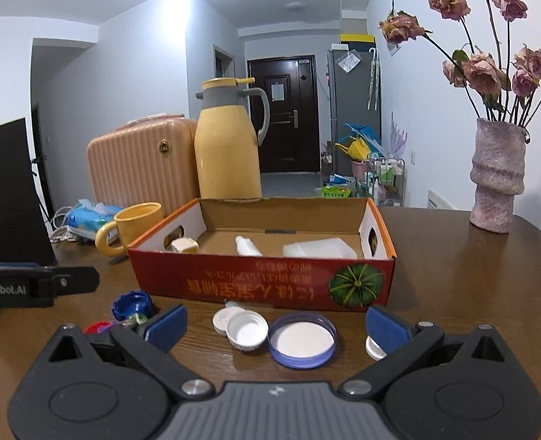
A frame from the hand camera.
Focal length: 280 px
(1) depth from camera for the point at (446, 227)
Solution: It's about 0.491 m away.
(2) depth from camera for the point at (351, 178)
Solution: It's about 2.863 m away.
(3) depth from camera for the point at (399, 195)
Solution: It's about 1.971 m away.
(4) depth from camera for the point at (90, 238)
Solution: It's about 0.528 m away.
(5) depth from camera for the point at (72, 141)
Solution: It's about 3.001 m away.
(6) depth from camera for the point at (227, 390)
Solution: It's about 0.052 m away.
